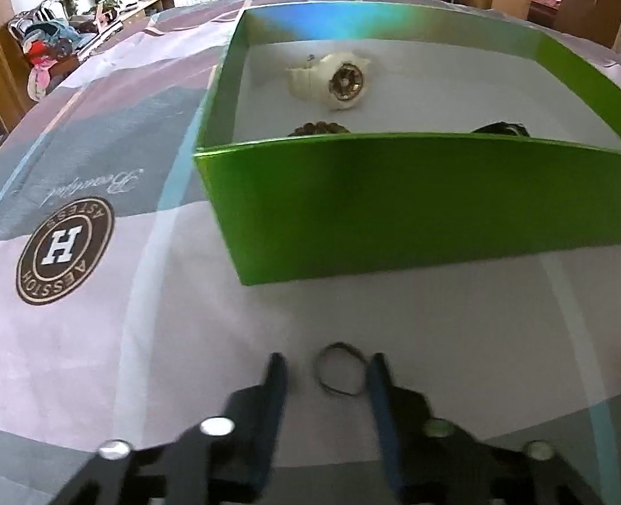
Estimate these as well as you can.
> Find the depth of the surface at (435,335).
approx. 5.3 inches
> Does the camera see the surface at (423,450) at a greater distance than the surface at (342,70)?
no
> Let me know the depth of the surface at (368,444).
approx. 4.3 inches
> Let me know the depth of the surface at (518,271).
approx. 6.0 inches
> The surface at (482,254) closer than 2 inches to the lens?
no
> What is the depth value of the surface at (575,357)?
approx. 4.8 inches
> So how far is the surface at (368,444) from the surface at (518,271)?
approx. 4.4 inches
